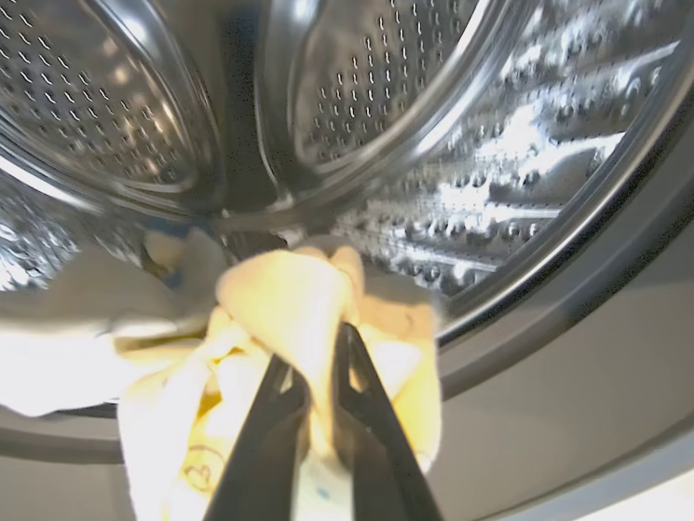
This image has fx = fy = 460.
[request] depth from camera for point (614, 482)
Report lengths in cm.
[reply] about 12.1 cm
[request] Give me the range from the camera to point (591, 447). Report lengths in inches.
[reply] about 4.8 in
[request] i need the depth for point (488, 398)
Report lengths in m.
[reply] about 0.157 m
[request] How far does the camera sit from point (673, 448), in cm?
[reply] about 10.9 cm
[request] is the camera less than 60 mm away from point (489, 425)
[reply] no
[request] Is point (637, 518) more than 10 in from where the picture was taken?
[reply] no
